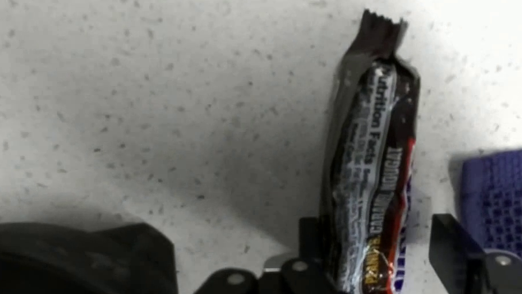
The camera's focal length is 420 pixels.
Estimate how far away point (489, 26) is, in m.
0.146
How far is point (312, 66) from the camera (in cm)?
15.2
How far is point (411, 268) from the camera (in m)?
0.183
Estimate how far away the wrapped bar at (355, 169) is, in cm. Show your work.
True size: about 2.9 cm
Opposite edges: (324, 167), (410, 175)
Apparent size = sqrt((410 - 324)^2 + (175 - 167)^2) = 86 px
Distance = focal length * true size / apparent size = 420 * 2.9 / 86 = 14.2 cm
